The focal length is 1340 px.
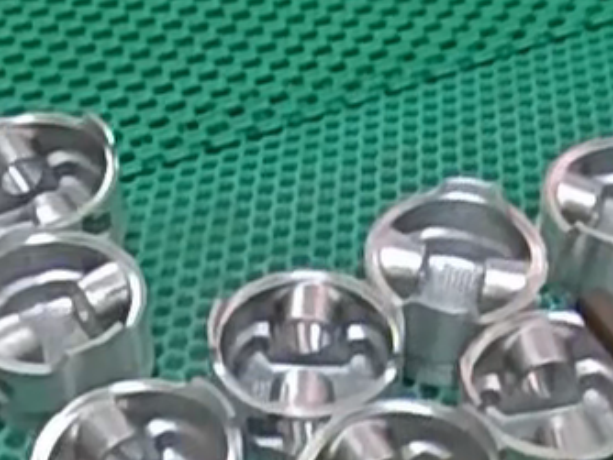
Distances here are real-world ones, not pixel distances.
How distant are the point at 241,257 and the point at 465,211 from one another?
0.378ft

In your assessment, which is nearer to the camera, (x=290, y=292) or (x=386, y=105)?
(x=290, y=292)

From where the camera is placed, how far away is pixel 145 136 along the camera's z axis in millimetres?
725

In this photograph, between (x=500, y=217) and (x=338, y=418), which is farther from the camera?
(x=500, y=217)

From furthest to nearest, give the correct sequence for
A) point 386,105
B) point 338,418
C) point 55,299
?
point 386,105, point 55,299, point 338,418

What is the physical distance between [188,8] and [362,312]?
0.284 metres

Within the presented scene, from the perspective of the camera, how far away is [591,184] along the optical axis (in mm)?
633

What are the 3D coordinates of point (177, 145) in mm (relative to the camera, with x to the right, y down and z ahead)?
(-69, -45, 719)

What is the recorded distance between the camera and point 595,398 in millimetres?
581

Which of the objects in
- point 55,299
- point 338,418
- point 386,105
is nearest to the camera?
point 338,418

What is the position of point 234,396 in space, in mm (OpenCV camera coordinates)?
(-29, 67, 539)

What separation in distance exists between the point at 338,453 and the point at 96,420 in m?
0.099

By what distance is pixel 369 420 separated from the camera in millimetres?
537

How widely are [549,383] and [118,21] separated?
0.359 meters

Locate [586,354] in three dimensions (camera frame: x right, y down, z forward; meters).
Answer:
(0.121, 0.054, 0.580)

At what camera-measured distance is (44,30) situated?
785 millimetres

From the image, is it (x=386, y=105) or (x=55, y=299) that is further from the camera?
(x=386, y=105)

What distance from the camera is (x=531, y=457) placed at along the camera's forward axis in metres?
0.519

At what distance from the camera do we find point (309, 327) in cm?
58.7

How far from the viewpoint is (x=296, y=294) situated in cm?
57.8

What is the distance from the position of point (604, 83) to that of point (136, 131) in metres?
0.270

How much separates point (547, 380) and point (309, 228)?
158 mm

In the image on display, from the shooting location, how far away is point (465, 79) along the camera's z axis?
2.514 feet
